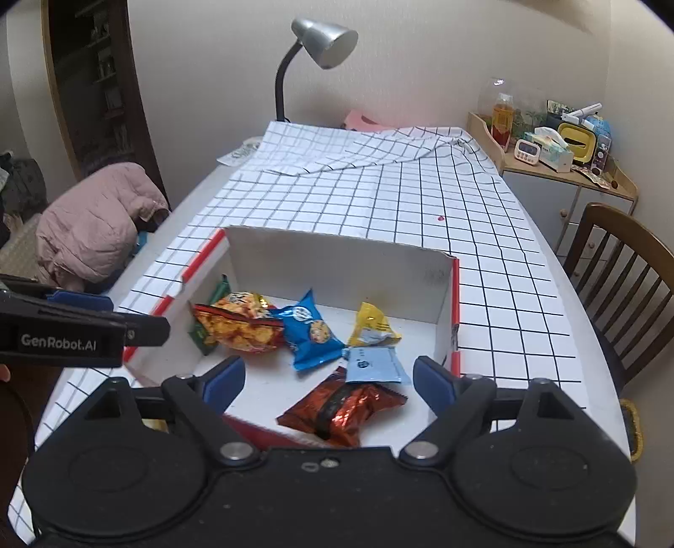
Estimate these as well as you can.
distance camera the desk lamp at (324, 40)
A: 59.5 cm B: 38.8 cm
A
Find the depth of the checked cloth at (379, 197).
A: 63.0 cm B: 124.5 cm
A
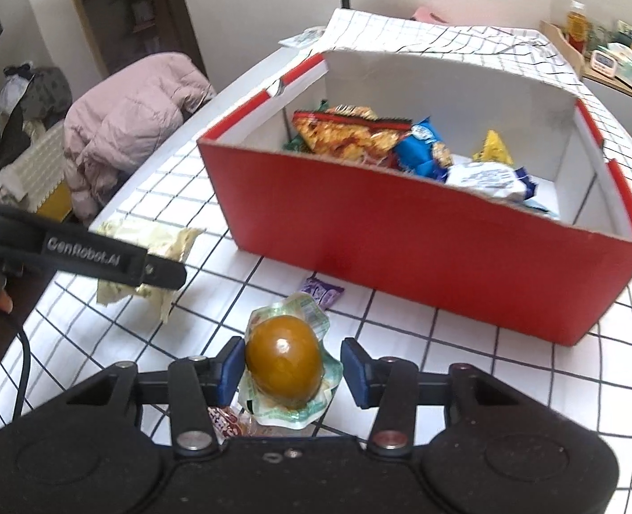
distance camera the surface at (395, 326)
A: 8.8 cm B: 13.9 cm C: 5.6 cm D: 21.8 cm
D
Find the depth of the surface at (85, 343).
A: 7.6 cm B: 13.2 cm C: 22.9 cm D: 4.3 cm
C
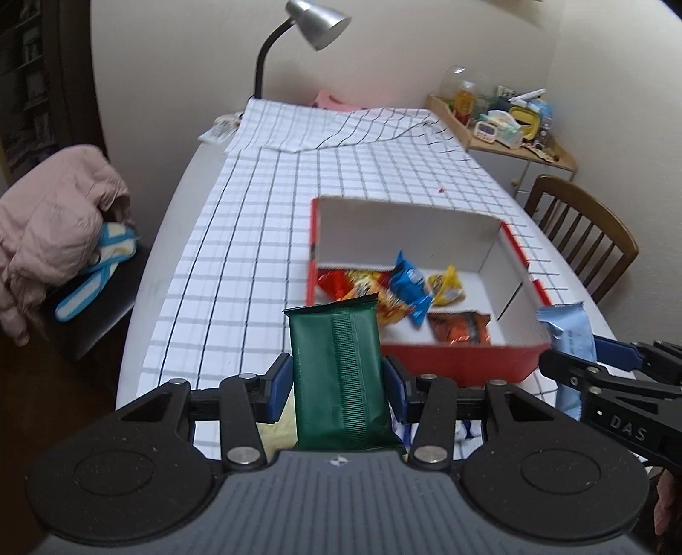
distance camera the dark green packet at (341, 376)
A: 30.3 cm B: 7.2 cm C: 3.5 cm D: 14.8 cm
D
Find the depth of the surface at (137, 254).
A: 52.4 cm B: 85.7 cm
B
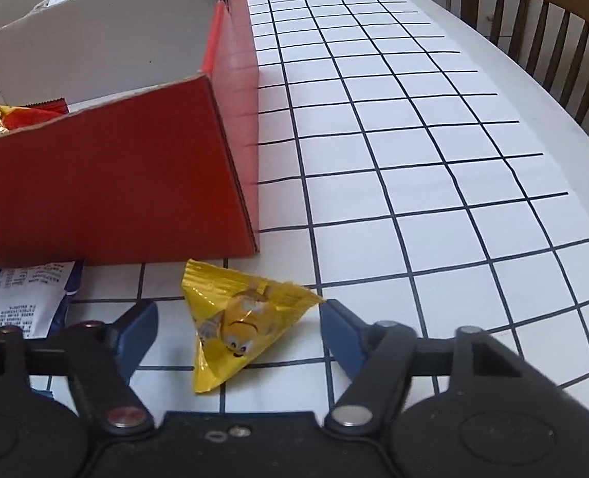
distance camera the yellow triangular packet at (239, 320)
A: 22.4 cm B: 37.6 cm C: 13.3 cm
C
Find the depth of the surface at (195, 130).
A: 33.5 cm B: 53.4 cm C: 21.0 cm D: 13.2 cm
D
